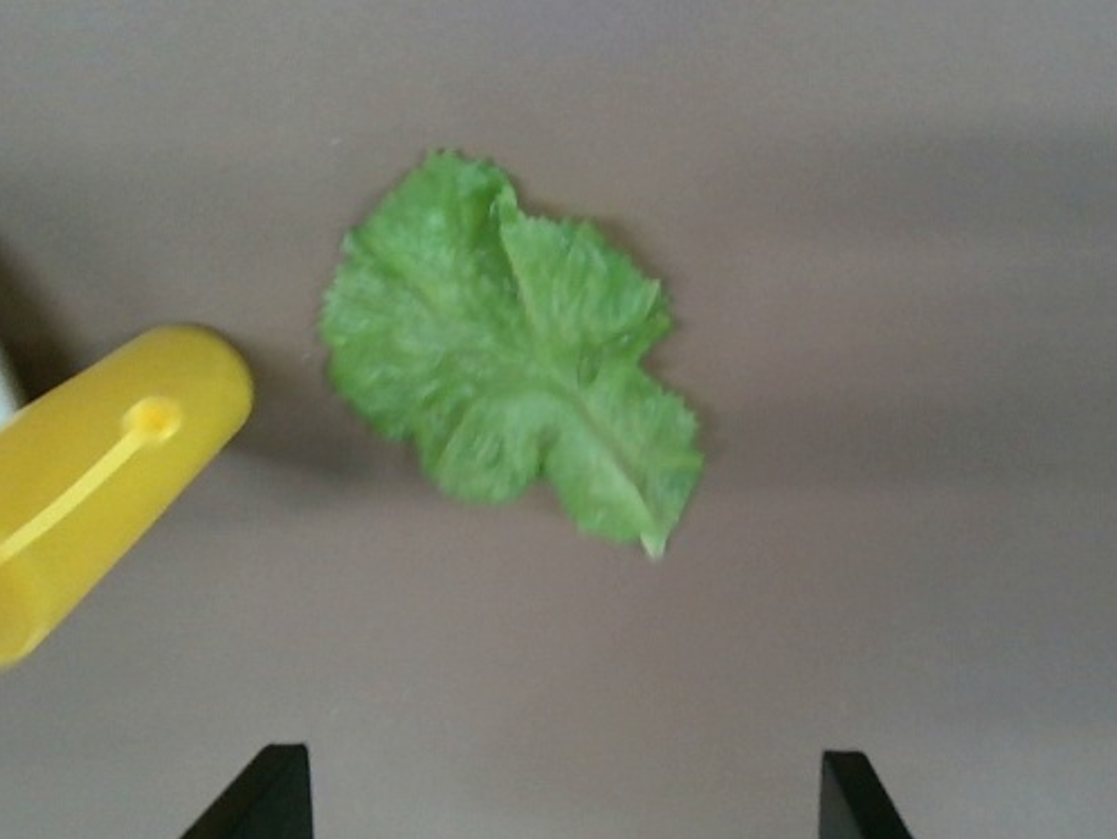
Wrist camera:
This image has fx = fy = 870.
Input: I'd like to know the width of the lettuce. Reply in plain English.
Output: Somewhere near 0.153 metres.
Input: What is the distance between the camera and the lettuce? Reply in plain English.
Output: Roughly 0.309 metres from the viewpoint.
